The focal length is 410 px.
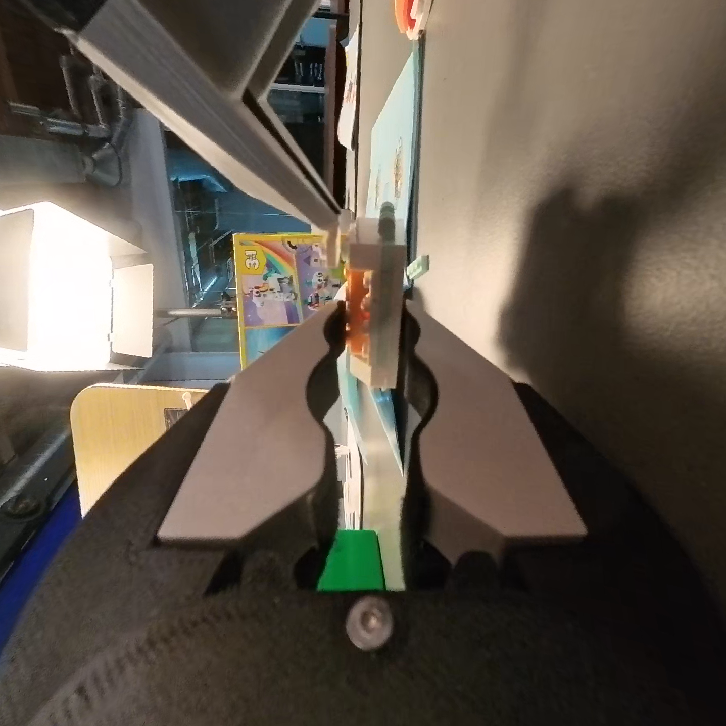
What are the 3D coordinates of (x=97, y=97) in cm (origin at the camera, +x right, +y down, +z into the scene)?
(-257.5, -259.0, 394.5)

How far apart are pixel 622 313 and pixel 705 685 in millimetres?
55

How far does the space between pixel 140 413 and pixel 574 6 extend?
0.581 meters

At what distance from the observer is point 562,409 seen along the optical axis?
9.3cm

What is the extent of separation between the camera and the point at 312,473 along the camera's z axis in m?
0.075

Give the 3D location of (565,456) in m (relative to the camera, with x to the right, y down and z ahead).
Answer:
(0.039, 0.018, 0.077)

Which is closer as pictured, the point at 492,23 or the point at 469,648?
the point at 469,648

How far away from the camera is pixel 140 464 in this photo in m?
0.077

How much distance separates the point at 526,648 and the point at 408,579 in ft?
0.648

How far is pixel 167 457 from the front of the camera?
0.078 meters

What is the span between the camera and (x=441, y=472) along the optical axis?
7.5 centimetres

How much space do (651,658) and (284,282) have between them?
46.3 cm

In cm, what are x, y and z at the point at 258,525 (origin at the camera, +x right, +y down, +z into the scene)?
(-1.6, 2.6, 6.7)

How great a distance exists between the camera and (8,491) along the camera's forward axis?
9.140 ft

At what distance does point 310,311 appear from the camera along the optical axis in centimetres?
49.0

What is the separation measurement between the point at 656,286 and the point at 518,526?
4.6 centimetres

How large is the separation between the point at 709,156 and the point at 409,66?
0.216 m

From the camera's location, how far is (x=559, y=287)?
0.093 meters

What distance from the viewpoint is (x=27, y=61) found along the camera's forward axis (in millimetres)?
3465
